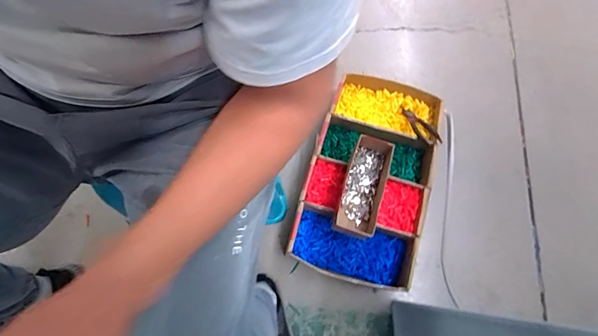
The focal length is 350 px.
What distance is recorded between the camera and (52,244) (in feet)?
2.98

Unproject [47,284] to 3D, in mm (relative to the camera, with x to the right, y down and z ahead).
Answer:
(-547, 252, 759)

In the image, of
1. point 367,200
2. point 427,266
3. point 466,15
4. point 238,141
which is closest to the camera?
point 238,141

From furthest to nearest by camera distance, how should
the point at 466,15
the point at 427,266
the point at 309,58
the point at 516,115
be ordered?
the point at 466,15
the point at 516,115
the point at 427,266
the point at 309,58

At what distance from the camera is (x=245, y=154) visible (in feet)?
0.99

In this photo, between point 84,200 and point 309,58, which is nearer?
point 309,58

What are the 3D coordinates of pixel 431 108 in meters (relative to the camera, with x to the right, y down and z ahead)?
(0.363, -0.164, 0.958)

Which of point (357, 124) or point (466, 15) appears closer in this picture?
point (357, 124)

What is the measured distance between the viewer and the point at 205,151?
1.017ft

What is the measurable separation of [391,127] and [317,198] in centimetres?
30.1

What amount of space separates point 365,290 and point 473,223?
0.41 m

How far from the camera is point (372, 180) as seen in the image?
33.50 inches

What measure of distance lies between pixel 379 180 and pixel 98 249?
73.5cm

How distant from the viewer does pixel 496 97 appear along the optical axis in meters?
1.08

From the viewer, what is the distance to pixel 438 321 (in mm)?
745

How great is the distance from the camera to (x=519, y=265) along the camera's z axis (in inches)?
37.61

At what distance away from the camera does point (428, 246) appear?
94.9 cm

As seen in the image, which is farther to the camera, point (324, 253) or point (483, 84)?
point (483, 84)

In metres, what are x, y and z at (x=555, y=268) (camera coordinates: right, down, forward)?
(1.049, 0.409, 1.443)

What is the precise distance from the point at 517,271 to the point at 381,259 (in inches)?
15.67

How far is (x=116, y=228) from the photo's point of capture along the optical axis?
925 millimetres

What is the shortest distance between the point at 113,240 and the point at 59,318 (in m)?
0.76

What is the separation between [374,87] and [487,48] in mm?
480
